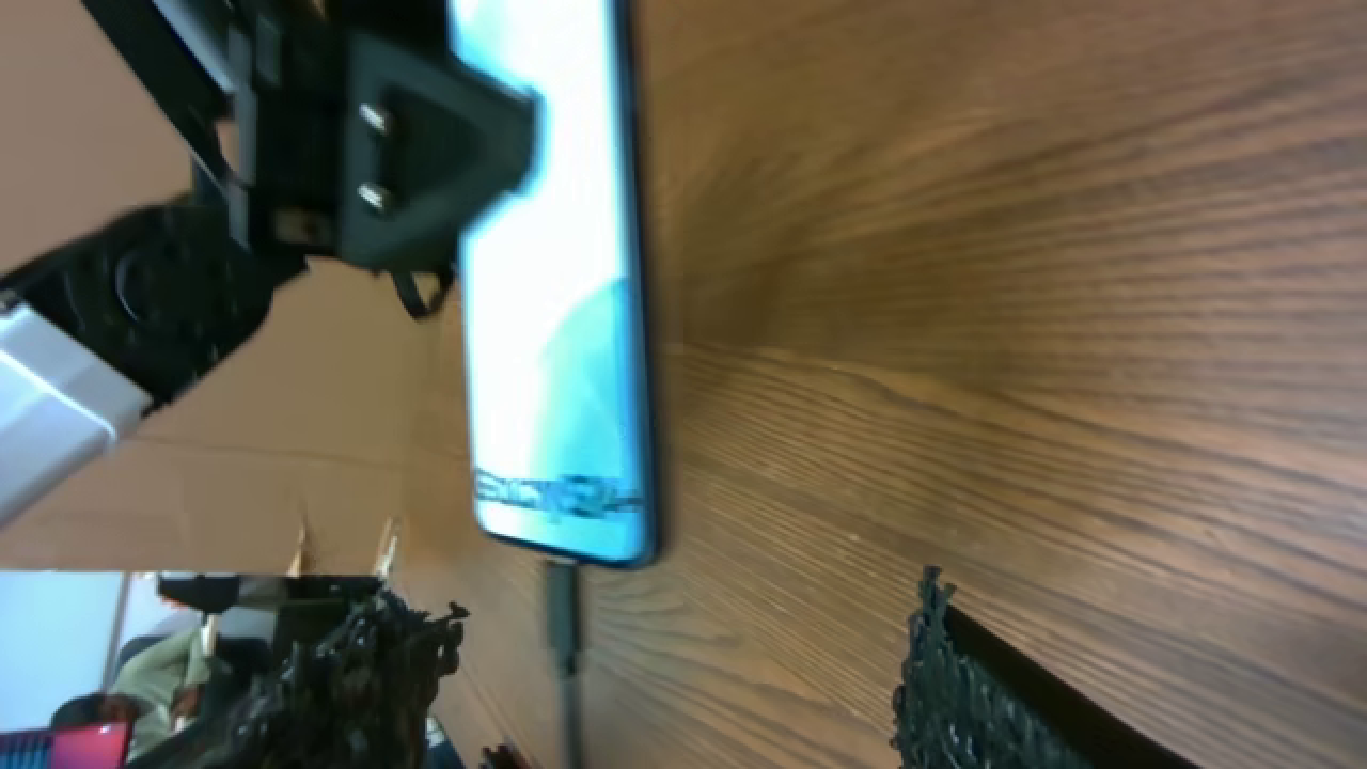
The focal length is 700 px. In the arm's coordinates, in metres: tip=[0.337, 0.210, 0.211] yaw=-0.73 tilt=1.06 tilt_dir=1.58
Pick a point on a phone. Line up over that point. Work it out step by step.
Phone: at (552, 280)
Going straight down, the gripper lands at: (1182, 600)
Gap right in the picture ≈ -0.047 m
Gap up in the picture ≈ 0.069 m
Picture right, in the arm's axes = (cos(yaw), sin(yaw)) = (cos(-0.73), sin(-0.73)) = (0.745, -0.667)
Picture up, in the arm's axes = (-sin(yaw), cos(yaw)) = (0.667, 0.745)
Move = gap right · picture right + gap up · picture up = -0.047 · (0.745, -0.667) + 0.069 · (0.667, 0.745) = (0.011, 0.083) m
Target = tip + move = (0.337, 0.210) + (0.011, 0.083) = (0.348, 0.293) m
Length of the move = √(0.011² + 0.083²) = 0.084 m
Lined up before the move (within 0.02 m)? 0.084 ≥ 0.02, so no
